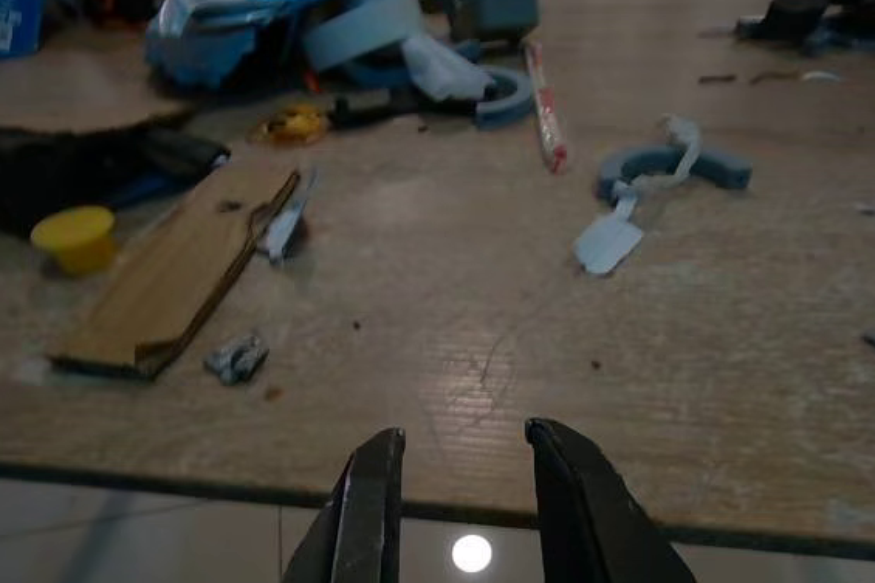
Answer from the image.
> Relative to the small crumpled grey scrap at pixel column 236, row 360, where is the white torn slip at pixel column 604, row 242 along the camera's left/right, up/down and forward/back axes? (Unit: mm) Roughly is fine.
right 128 millimeters; up 45 millimeters; forward 40 millimeters
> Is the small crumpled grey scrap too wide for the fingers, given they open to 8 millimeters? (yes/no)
yes
